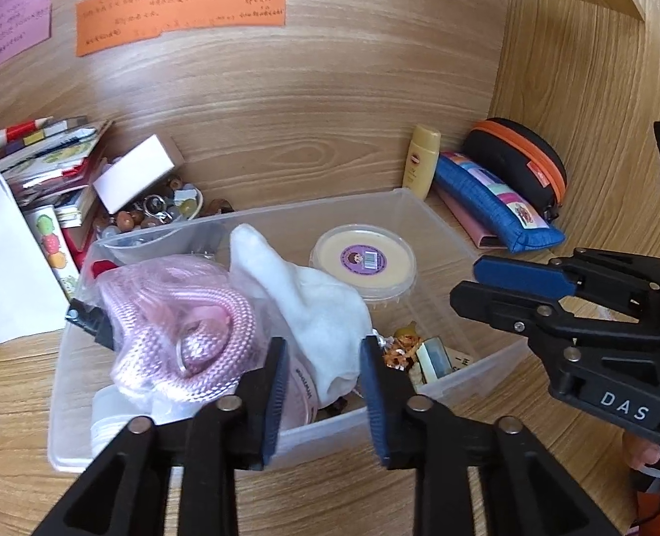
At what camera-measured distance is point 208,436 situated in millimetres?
61

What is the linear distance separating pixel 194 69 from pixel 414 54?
0.25 metres

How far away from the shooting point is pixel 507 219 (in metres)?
0.28

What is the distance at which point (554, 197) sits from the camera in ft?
0.92

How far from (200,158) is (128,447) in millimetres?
296

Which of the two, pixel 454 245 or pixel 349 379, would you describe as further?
pixel 454 245

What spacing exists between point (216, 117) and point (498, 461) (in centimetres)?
33.2

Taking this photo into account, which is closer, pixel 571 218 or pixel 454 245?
pixel 454 245

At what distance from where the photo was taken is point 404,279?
0.18 m

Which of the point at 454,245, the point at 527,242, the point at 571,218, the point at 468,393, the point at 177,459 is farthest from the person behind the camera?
the point at 571,218

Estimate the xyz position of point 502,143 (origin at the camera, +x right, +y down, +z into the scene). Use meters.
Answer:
(0.213, -0.154, 0.310)

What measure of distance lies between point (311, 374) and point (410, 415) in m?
0.07

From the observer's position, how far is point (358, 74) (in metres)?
0.29

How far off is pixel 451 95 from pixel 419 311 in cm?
30.7

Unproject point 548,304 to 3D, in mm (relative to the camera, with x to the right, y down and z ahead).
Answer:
(92, 15, 103)

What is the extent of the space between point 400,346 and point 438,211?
274mm

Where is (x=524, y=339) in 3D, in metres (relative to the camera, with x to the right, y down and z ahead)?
(0.106, 0.039, 0.138)

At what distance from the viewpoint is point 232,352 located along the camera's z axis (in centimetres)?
10.6

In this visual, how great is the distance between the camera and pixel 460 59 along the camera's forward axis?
1.018 feet

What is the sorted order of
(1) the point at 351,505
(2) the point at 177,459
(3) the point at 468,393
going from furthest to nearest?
(3) the point at 468,393
(1) the point at 351,505
(2) the point at 177,459

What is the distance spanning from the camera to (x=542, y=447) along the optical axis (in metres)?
0.05

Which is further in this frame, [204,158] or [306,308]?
[204,158]

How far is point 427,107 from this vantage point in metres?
0.35
